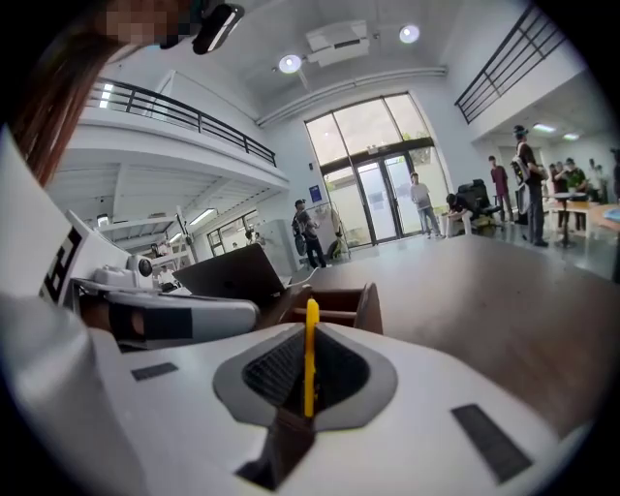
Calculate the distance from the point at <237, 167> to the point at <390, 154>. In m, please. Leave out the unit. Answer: 3.9
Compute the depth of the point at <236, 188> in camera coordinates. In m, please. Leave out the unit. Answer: 3.4
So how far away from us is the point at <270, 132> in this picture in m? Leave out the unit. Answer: 3.9
